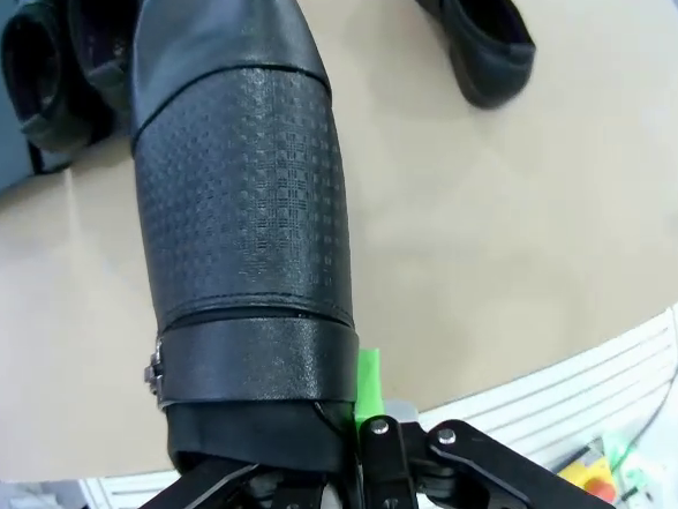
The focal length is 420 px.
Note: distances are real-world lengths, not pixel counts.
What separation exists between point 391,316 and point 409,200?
4.53 inches

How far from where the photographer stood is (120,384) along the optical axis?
39.6 cm

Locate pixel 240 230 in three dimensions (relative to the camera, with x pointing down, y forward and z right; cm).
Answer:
(-0.6, 10.8, -2.6)

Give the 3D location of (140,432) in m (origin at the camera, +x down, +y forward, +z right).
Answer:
(0.192, 0.393, -0.217)

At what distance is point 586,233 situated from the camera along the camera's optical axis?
1.322ft

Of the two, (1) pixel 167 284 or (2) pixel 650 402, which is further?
(2) pixel 650 402

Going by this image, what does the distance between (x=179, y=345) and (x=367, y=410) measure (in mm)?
57

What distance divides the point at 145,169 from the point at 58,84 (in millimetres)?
238

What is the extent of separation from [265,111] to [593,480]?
24.23 inches

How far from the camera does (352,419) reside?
11.3cm

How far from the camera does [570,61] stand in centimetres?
41.5

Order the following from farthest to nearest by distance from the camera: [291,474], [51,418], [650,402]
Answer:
[650,402] > [51,418] > [291,474]

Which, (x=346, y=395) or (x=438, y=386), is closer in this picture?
(x=346, y=395)

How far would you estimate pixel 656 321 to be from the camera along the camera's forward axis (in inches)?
20.71

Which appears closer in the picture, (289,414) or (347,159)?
(289,414)

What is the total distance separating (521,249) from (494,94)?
6.27 inches

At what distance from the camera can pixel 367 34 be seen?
417 millimetres

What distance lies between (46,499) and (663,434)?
79.03 inches

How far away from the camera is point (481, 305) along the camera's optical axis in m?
0.40

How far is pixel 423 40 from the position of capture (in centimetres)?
41.6

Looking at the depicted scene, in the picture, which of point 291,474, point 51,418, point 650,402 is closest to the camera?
point 291,474

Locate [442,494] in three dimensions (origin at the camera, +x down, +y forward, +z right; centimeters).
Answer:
(6.3, 9.5, 2.7)

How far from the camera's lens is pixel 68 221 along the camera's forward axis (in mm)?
408
